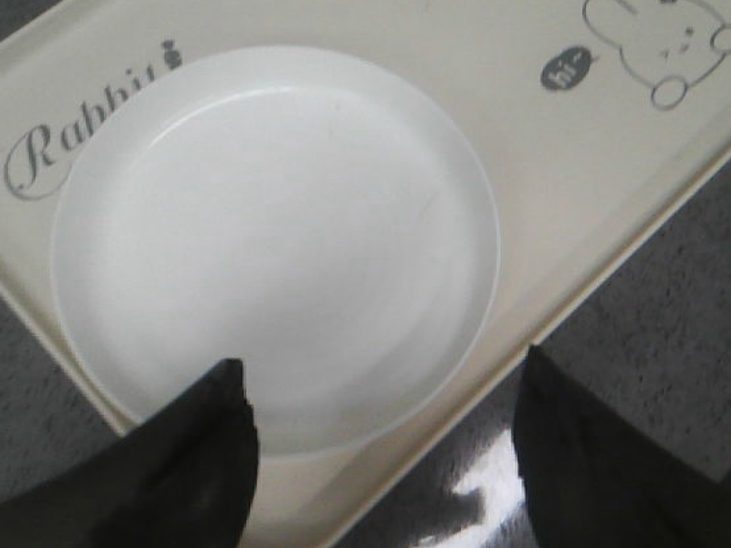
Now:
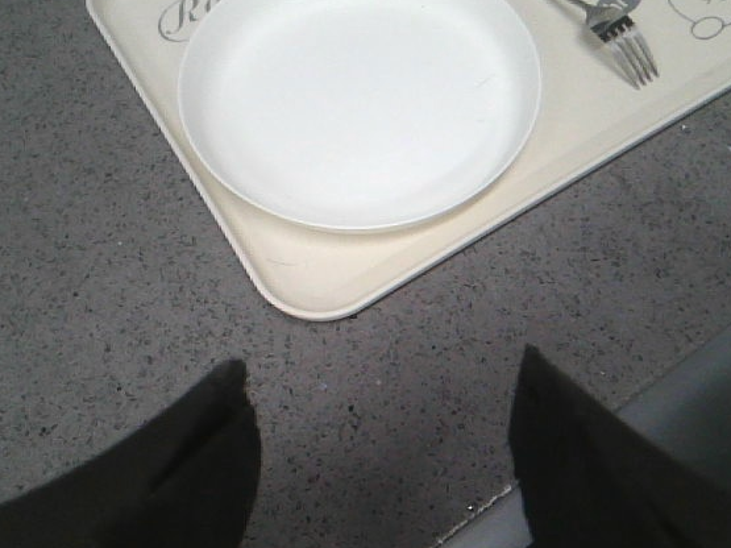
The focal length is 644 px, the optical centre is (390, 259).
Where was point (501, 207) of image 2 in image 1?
[474, 369]
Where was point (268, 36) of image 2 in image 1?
[159, 175]
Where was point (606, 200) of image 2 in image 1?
[586, 338]
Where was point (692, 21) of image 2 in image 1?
[651, 86]
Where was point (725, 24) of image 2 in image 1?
[687, 85]
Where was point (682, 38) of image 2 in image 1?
[643, 111]
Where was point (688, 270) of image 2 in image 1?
[683, 413]
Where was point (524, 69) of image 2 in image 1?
[475, 188]
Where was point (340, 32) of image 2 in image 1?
[248, 156]
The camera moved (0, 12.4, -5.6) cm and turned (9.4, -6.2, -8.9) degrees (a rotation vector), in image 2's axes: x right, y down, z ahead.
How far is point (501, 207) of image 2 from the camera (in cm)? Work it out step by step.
In image 1: (474, 369)
Lens distortion: small
Without the rotation = (474, 369) rotated by (-9.4, 6.2, 8.9) degrees = (524, 503)
Shift in y = 503 - 207 = 296 px
Pixels from centre = 503 - 259 = 244 px
Depth = (focal length * move down - pixels from centre * move ahead) / shift = (644 * 12.4 - 244 * (-5.6)) / 296 = (7985.6 - (-1366.4)) / 296 = 9352 / 296 = 31.6 cm
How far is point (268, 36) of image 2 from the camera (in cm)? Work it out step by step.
In image 1: (159, 175)
Lens distortion: small
Without the rotation = (159, 175) rotated by (-9.4, 6.2, 8.9) degrees = (244, 254)
Shift in y = 254 - 36 = 218 px
Pixels from centre = 254 - 259 = -5 px
Depth = (focal length * move down - pixels from centre * move ahead) / shift = (644 * 12.4 - (-5) * (-5.6)) / 218 = (7985.6 - 28) / 218 = 7957.6 / 218 = 36.5 cm
